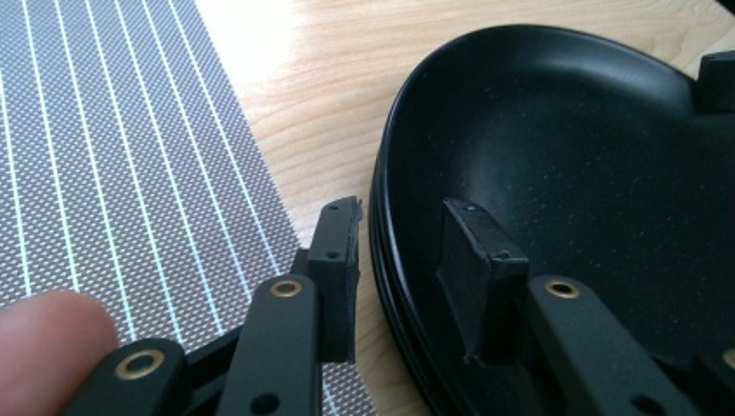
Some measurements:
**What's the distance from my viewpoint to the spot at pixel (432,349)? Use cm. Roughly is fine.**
9 cm

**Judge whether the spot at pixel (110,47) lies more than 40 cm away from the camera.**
no

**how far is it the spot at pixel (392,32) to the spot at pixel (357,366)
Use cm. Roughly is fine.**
19 cm

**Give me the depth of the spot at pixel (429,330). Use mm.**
90 mm

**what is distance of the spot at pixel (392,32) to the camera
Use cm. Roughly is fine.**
23 cm

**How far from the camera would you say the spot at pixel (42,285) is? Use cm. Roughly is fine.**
12 cm

